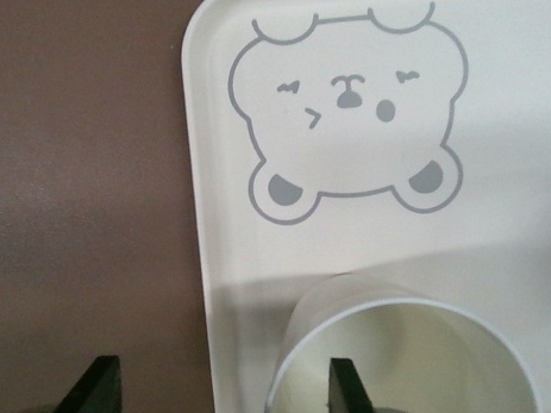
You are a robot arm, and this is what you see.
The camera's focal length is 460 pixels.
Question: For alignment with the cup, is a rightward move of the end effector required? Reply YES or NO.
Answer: YES.

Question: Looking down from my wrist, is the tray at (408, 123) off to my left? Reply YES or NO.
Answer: NO.

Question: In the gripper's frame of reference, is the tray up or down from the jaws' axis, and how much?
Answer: Up: 10.0 cm.

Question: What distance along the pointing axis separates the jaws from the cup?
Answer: 2.7 cm.

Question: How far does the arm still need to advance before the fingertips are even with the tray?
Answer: 4.6 cm.

